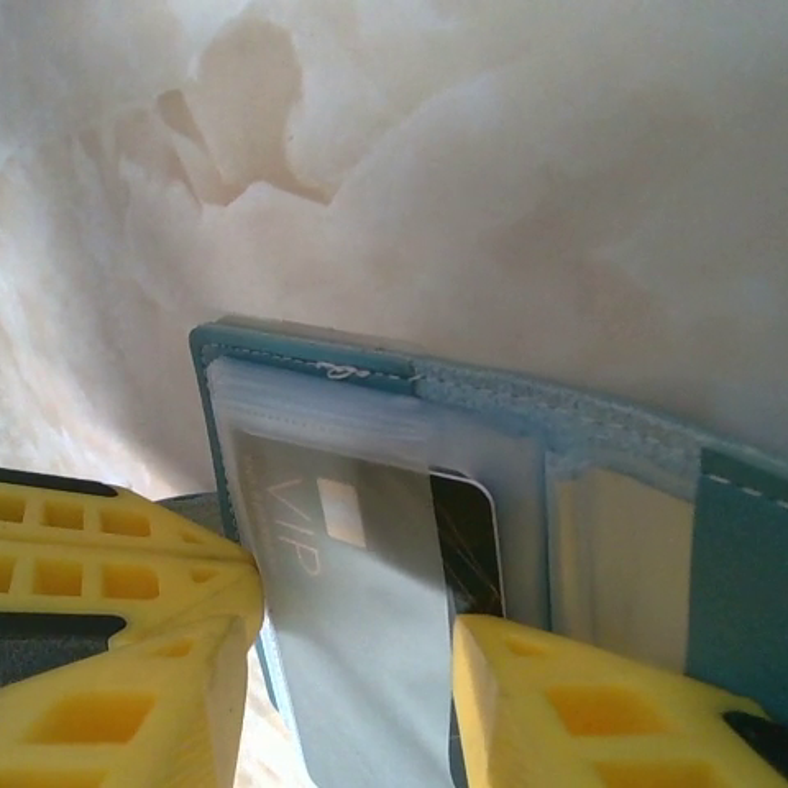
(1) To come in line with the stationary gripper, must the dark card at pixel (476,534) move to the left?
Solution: yes
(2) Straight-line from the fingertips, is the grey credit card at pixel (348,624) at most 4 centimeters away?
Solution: yes
